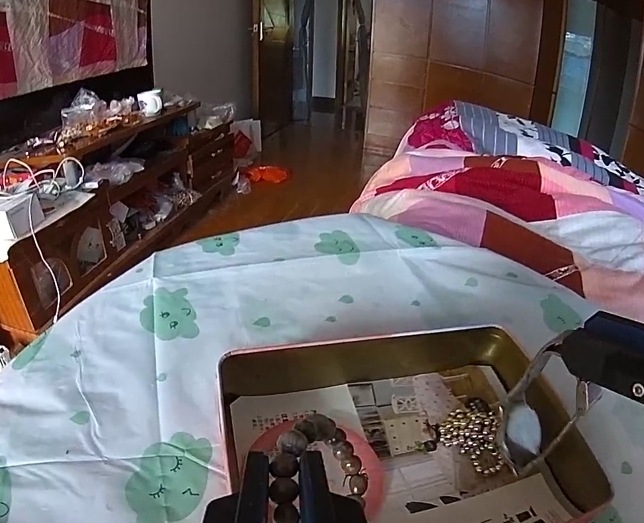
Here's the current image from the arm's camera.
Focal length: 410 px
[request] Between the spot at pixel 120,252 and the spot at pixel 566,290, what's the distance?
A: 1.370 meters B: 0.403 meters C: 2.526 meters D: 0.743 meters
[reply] A
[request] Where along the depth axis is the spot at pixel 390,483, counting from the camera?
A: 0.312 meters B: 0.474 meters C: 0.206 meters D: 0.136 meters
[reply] C
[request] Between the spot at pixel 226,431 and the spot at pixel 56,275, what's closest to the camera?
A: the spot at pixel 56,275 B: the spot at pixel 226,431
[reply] B
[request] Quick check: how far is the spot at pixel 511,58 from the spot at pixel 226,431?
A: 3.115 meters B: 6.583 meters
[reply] A
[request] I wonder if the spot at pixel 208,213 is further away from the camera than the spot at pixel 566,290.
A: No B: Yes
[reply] B
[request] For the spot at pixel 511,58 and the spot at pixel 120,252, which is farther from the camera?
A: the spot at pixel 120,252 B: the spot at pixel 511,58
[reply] B
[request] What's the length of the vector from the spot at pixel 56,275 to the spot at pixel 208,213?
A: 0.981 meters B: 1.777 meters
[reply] A
